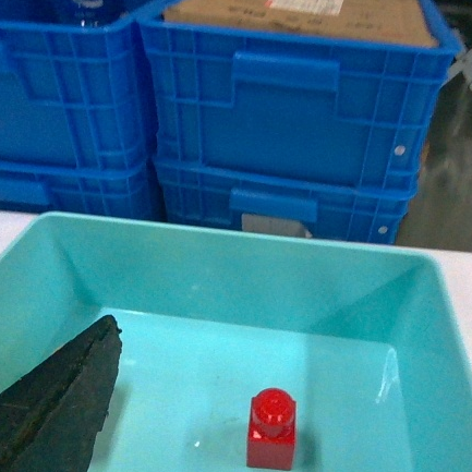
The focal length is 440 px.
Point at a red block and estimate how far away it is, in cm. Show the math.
Position in the image: (273, 430)
Edge pixels: (248, 426), (296, 430)
Apparent span = sqrt((296 - 248)^2 + (430 - 426)^2) = 48 px
Real span: about 3.1 cm
Distance from the camera = focal length * real span / apparent span = 440 * 3.1 / 48 = 28.4 cm
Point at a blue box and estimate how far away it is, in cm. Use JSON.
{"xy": [221, 263], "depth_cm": 35.8}
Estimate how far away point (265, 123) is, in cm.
47.5
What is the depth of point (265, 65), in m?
0.423
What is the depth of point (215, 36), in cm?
42.6
